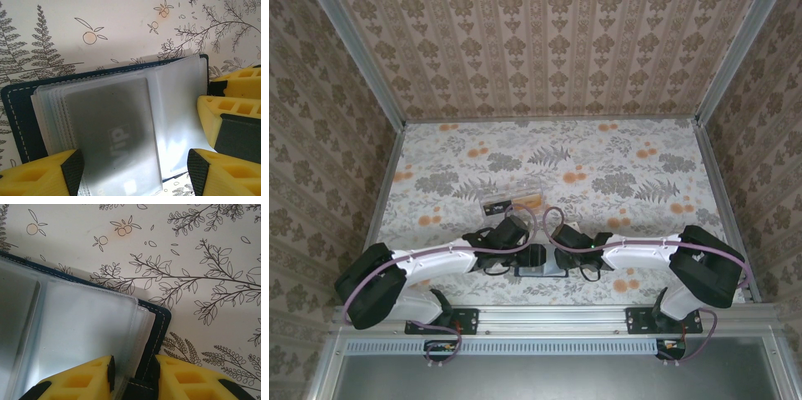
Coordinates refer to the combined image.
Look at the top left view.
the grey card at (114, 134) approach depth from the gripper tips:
0.016 m
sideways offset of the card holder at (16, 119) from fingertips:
left 0.065 m
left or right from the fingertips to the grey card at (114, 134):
left
